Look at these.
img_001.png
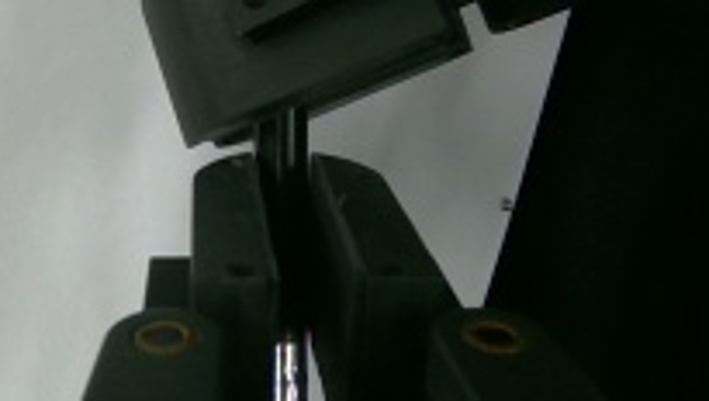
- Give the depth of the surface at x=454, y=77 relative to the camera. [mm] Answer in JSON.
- {"answer_mm": 176}
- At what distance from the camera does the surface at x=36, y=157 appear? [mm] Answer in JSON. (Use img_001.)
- {"answer_mm": 148}
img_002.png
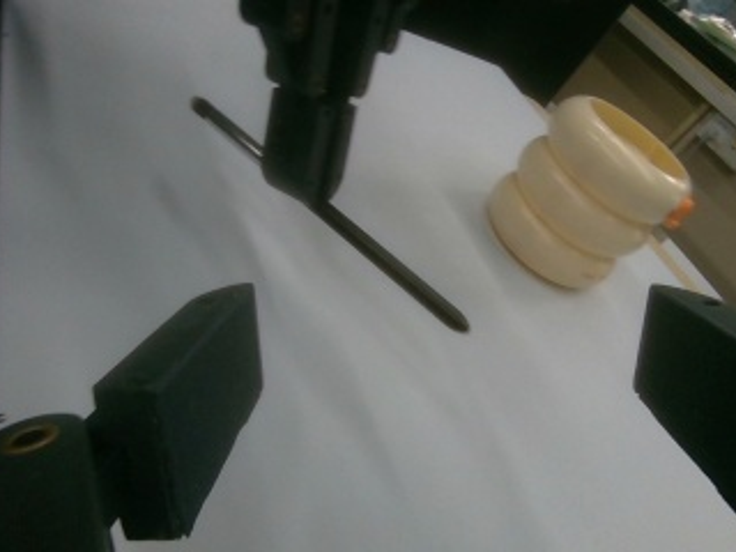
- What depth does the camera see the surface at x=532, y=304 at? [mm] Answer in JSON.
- {"answer_mm": 308}
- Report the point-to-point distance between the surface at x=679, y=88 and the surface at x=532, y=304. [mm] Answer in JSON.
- {"answer_mm": 1441}
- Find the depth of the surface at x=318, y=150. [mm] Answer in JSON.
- {"answer_mm": 188}
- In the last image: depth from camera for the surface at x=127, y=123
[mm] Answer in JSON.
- {"answer_mm": 248}
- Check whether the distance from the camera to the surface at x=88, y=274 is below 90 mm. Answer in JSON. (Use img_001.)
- {"answer": false}
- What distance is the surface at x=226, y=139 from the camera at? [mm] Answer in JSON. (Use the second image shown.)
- {"answer_mm": 275}
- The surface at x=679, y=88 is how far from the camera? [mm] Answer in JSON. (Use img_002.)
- {"answer_mm": 1371}
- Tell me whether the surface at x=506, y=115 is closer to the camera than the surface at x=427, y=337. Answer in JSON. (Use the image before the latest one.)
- {"answer": false}
